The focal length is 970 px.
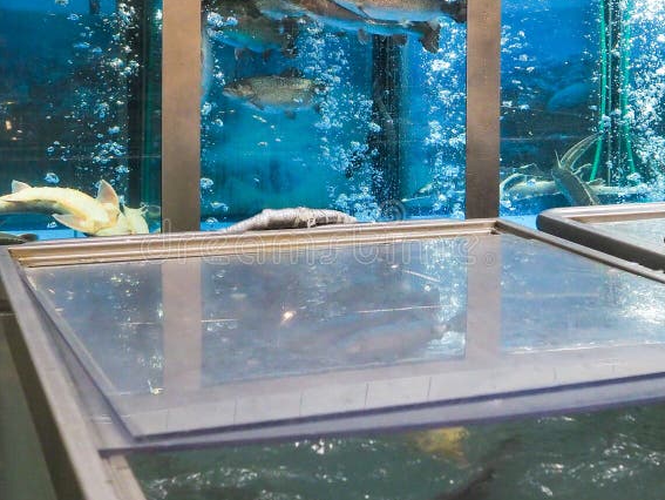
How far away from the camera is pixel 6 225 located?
2260 millimetres

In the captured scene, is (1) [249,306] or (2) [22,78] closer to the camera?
(1) [249,306]

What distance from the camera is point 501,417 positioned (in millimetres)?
785

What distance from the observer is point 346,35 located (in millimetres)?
2384

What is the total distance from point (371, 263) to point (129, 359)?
592 mm

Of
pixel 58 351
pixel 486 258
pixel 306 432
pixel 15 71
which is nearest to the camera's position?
pixel 306 432

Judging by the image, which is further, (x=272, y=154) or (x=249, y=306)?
(x=272, y=154)

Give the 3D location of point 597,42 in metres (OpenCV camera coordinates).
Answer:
(0.69, -0.54, 2.54)

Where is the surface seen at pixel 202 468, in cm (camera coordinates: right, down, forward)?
(-10, 17, 74)

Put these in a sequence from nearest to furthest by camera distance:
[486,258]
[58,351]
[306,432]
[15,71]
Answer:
[306,432] → [58,351] → [486,258] → [15,71]

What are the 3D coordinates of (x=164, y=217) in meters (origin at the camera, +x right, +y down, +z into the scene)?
(-0.40, -0.08, 2.32)

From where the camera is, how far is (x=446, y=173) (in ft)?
8.15

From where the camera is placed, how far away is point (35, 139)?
2.24 m

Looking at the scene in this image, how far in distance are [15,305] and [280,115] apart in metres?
1.33

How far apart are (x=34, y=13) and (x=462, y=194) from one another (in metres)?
1.13

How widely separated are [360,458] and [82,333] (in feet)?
1.18

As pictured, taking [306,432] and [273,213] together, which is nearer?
[306,432]

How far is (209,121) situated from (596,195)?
3.39 feet

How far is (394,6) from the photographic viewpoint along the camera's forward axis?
2404mm

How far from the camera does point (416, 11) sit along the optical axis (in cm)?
241

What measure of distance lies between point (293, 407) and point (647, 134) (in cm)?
205

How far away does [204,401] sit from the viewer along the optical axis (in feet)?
2.64

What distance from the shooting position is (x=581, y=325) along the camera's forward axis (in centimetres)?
107
